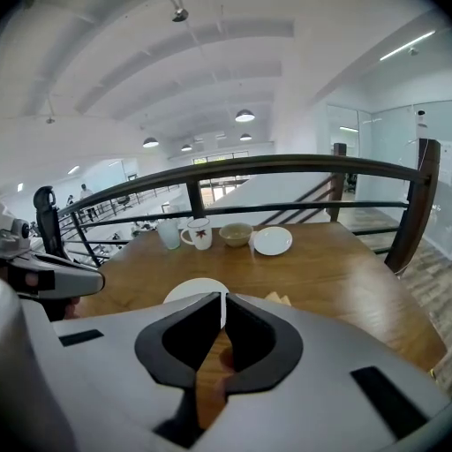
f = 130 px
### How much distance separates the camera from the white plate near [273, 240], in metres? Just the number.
0.447

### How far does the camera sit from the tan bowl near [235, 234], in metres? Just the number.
0.493

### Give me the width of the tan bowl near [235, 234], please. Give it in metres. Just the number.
0.106

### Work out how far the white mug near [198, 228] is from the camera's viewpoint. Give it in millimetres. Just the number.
413

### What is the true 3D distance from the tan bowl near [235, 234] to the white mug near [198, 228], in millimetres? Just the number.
147

